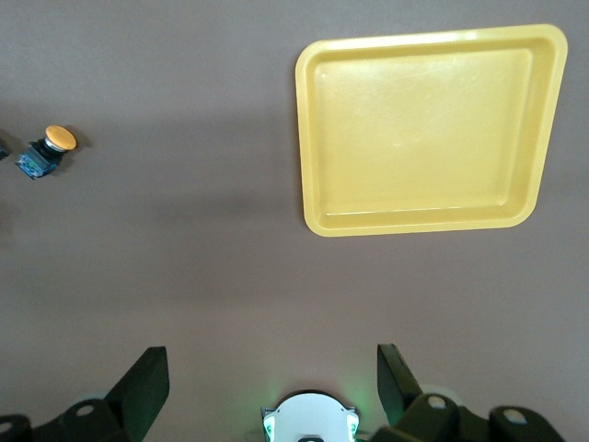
distance from camera to point (493, 259) (meters)? Return JSON. Answer: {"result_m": 0.570}
depth from camera for point (535, 399)
Answer in meters. Return JSON. Answer: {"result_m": 0.687}
Checking: how far is point (149, 290) from my camera right now (meters)? Return JSON. Answer: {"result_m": 0.604}
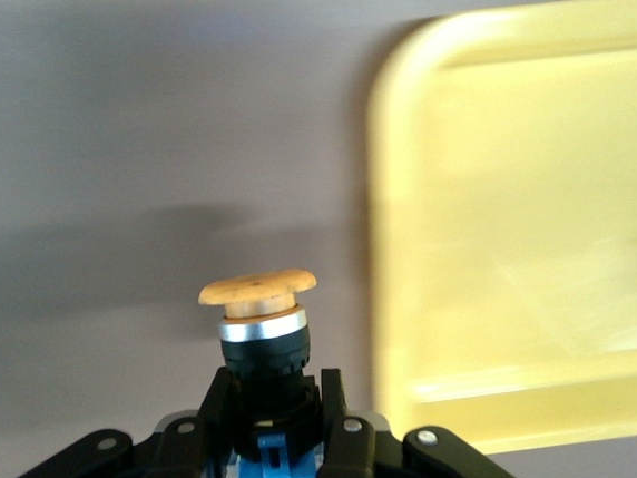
distance from camera to point (190, 87) (meters)? Return JSON. Answer: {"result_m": 0.185}
depth from camera for point (150, 237)
Answer in meters. Return JSON. Answer: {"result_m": 0.218}
Checking: how far is point (273, 189) from my camera right now (meters)? Return JSON. Answer: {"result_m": 0.212}
